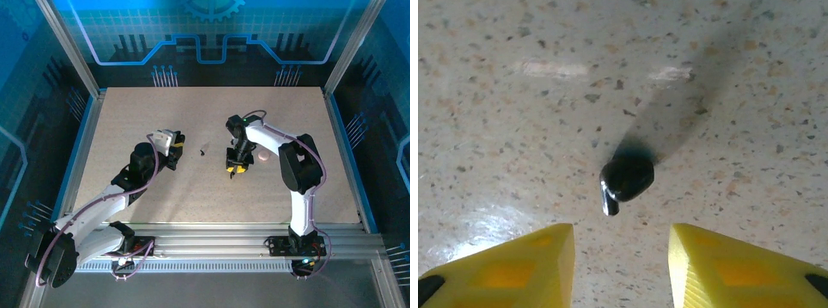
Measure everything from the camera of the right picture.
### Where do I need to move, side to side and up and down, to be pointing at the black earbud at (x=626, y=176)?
right: 0.2 centimetres / up: 0.7 centimetres

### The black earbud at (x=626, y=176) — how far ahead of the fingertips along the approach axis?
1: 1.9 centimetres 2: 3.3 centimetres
1

